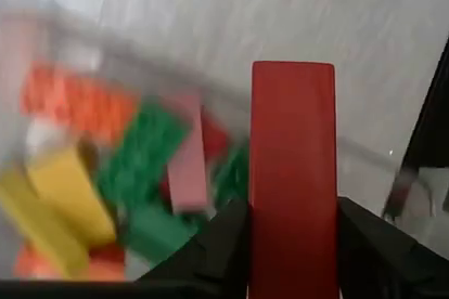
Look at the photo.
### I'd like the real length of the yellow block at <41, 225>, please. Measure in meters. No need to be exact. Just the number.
0.08

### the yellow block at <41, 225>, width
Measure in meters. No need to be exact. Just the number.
0.02

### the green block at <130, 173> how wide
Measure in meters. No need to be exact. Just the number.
0.03

